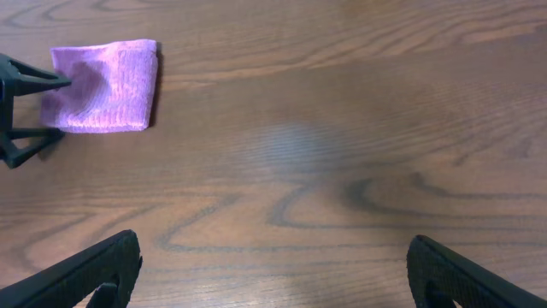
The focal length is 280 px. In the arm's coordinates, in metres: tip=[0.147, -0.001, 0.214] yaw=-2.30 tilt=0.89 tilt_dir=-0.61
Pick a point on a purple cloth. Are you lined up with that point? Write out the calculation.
Purple cloth: pixel (103, 105)
Where the gripper would land if it went straight down: (301, 277)
Offset right in the image ≈ -0.276 m
Offset up in the image ≈ 0.223 m
Image right, in the arm's axes = (cos(yaw), sin(yaw)) = (cos(-2.30), sin(-2.30)) = (-0.666, -0.746)
Image up, in the arm's axes = (-sin(yaw), cos(yaw)) = (0.746, -0.666)
Move = offset right × image right + offset up × image up = -0.276 × (-0.666, -0.746) + 0.223 × (0.746, -0.666) = (0.350, 0.057) m
New position = tip + move = (0.147, -0.001) + (0.350, 0.057) = (0.497, 0.056) m
Distance to move = √(0.350² + 0.057²) = 0.355 m
Lined up (within 0.02 m)? 0.355 ≥ 0.02, so no
